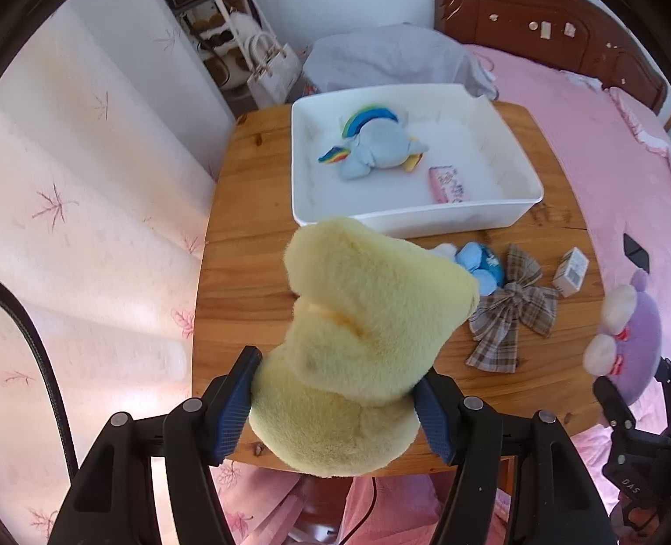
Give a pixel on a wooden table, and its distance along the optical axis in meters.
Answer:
(251, 269), 0.375 meters

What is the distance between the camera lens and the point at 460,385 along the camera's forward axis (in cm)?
27.8

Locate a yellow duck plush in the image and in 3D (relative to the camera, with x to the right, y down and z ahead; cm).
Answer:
(365, 339), at (0.9, 2.1, 8.3)

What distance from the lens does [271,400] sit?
0.090 m

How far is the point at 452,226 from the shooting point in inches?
12.45

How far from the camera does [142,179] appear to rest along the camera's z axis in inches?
11.40

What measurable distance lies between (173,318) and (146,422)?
36.1cm

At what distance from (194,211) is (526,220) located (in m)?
0.546

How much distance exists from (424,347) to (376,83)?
70.9 cm

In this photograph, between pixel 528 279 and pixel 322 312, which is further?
pixel 528 279

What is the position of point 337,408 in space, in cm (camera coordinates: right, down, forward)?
(0.1, 4.8, 8.7)

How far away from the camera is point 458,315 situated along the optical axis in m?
0.091

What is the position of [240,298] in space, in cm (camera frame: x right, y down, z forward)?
(-13.3, 3.6, 36.3)

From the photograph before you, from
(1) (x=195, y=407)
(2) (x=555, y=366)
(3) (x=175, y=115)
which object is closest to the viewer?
(1) (x=195, y=407)

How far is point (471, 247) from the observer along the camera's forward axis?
0.260m

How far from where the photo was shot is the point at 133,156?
10.28 inches

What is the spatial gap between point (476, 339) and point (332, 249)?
0.889 ft

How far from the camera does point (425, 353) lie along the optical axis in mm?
87

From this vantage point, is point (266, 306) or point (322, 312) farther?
point (266, 306)
